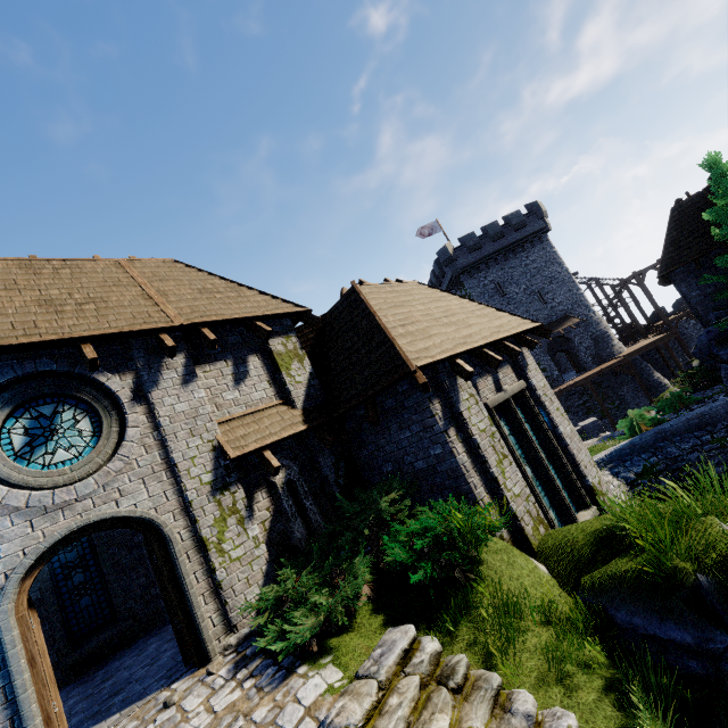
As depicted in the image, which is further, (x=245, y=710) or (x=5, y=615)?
(x=5, y=615)

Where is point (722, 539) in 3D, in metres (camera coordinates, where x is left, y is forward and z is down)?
(-4.45, 4.52, 2.18)

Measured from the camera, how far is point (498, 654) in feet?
15.2

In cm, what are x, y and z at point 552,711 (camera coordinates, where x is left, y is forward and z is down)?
(-205, 397, 379)

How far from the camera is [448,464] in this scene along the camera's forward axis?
7.47 metres

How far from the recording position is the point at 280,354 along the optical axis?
9.28 metres

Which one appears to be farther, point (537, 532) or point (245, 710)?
point (537, 532)

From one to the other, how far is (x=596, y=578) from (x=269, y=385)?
7.28m

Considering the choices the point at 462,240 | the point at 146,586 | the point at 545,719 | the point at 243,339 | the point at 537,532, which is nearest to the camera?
the point at 545,719

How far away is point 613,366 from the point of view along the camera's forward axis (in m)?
31.5

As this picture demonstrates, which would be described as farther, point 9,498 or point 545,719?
point 9,498

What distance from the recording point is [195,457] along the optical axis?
7035mm

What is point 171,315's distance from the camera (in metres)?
7.82

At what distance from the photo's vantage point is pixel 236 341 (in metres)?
8.91

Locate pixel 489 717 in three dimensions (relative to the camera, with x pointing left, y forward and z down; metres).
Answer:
(-1.36, 3.95, 3.83)

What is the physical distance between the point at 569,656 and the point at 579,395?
3380 cm

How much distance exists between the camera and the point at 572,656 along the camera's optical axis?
4.72 metres

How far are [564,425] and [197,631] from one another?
994 cm

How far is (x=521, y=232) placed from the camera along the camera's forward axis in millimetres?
36500

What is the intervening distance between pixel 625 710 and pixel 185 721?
5317mm

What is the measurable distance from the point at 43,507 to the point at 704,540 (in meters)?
9.34

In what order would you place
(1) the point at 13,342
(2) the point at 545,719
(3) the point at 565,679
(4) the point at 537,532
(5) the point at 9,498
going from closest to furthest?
(2) the point at 545,719 < (3) the point at 565,679 < (5) the point at 9,498 < (1) the point at 13,342 < (4) the point at 537,532

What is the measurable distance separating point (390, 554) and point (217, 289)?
25.0ft
